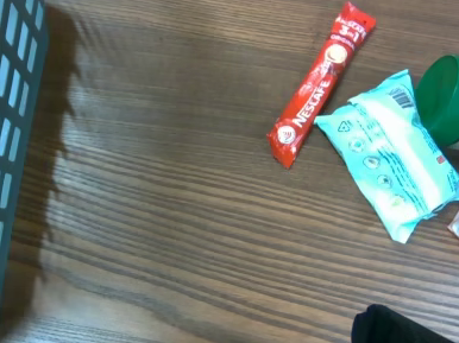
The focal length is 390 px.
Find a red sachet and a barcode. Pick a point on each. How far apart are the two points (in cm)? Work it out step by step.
Red sachet: at (354, 24), depth ≈ 33.3 cm
Barcode: at (398, 94), depth ≈ 30.1 cm
Gap across the image ≈ 7.2 cm
Depth gap = 33.3 - 30.1 = 3.2 cm
Straight-line distance = √(gap across the image² + depth gap²) = √(7.2² + 3.2²) = 7.9 cm
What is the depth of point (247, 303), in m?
0.32
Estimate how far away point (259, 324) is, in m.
0.32
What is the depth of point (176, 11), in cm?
35.6
